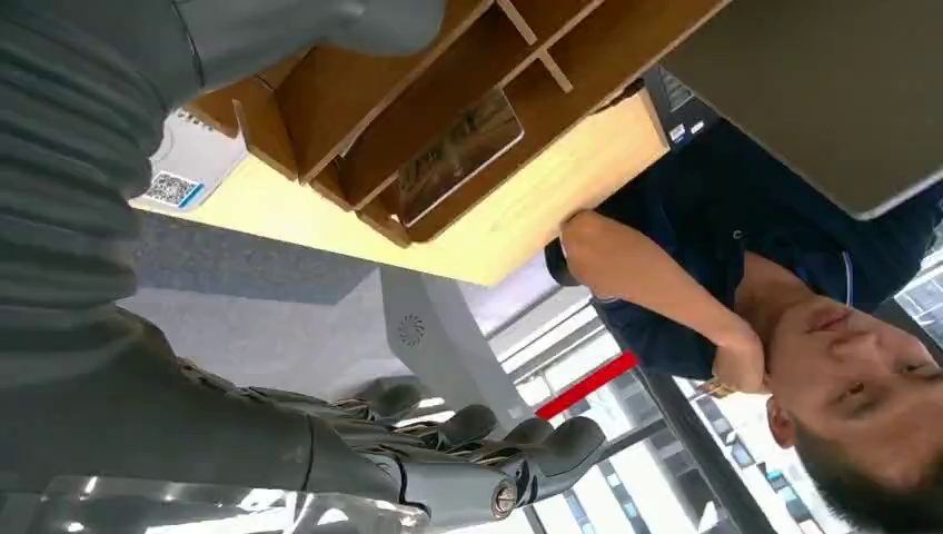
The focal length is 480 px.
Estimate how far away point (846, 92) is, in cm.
22.2
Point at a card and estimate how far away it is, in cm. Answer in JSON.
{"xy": [457, 156], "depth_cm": 18.4}
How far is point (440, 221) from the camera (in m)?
0.226
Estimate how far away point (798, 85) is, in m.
0.241
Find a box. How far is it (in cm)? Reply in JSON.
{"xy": [335, 124], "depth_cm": 19.6}
